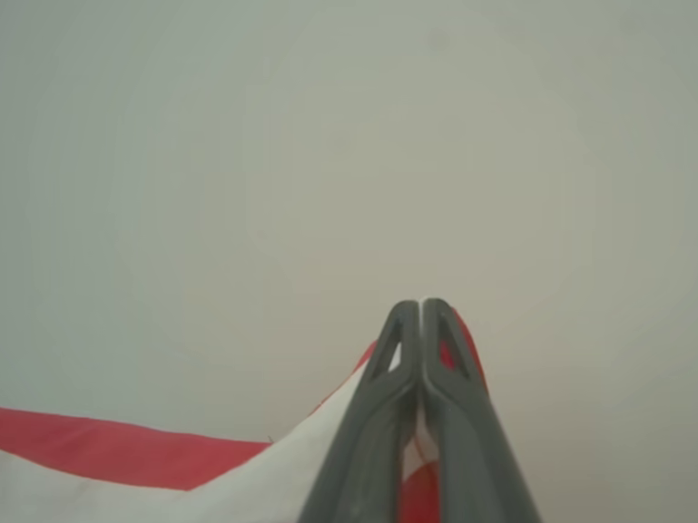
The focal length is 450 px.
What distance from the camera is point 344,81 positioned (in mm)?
412

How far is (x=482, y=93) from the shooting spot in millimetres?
371

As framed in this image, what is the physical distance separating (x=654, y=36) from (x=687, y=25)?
0.98 inches

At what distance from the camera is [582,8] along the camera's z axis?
0.335 m

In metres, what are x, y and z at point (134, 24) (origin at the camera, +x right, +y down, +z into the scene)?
(-0.202, -0.227, 0.467)

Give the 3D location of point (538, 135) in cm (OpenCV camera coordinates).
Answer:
(15.8, -10.6, 35.5)

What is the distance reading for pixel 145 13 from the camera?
463mm

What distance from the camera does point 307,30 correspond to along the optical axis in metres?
0.421

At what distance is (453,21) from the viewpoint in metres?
0.378

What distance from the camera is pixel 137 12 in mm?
466

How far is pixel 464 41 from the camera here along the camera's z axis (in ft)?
1.230

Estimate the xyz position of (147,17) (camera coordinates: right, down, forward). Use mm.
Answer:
(-190, -233, 463)

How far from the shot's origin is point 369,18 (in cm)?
40.5

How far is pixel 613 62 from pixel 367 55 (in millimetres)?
210

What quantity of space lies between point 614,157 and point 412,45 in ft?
0.652
